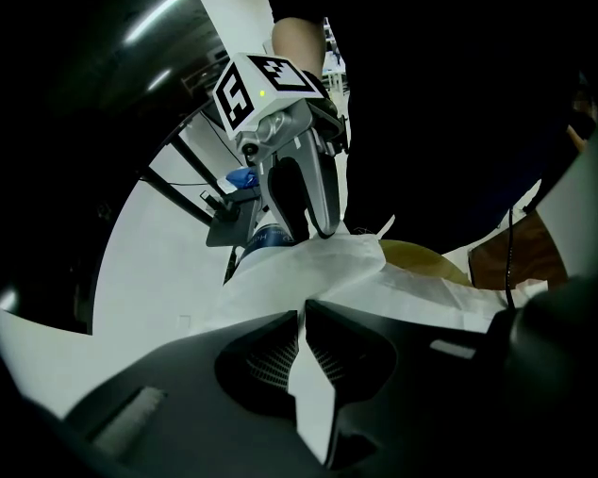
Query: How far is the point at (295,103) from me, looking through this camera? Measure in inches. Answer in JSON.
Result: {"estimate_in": 3.4}
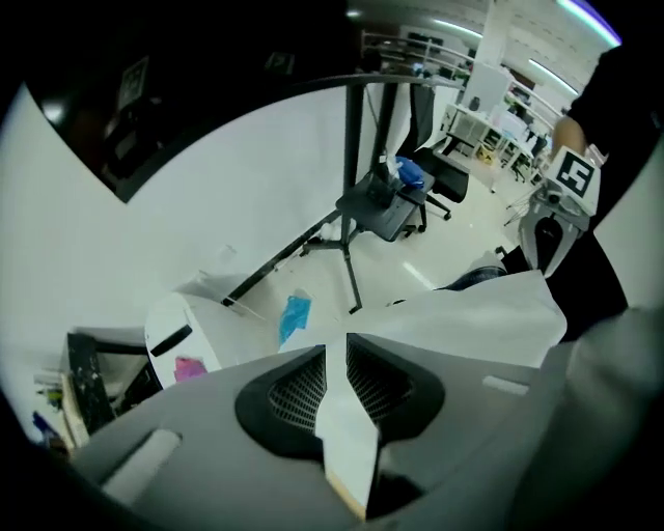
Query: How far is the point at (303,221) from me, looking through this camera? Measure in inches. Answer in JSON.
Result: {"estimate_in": 38.3}
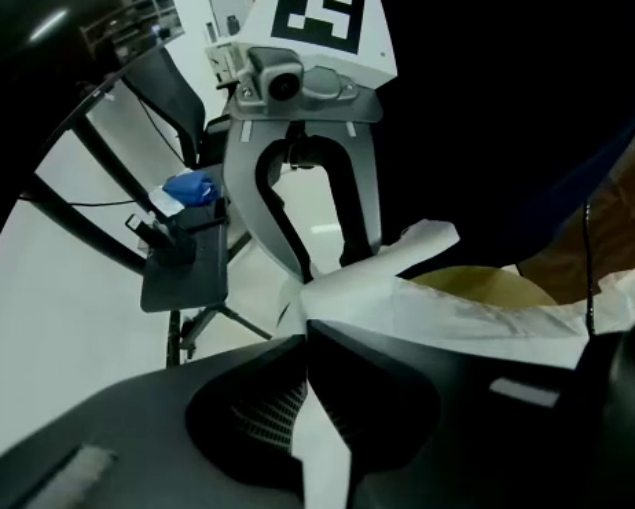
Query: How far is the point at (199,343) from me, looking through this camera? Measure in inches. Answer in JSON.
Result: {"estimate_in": 37.1}
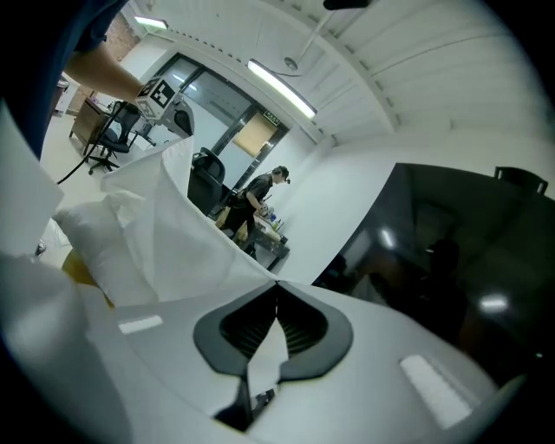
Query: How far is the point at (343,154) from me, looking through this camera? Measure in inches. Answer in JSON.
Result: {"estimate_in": 72.8}
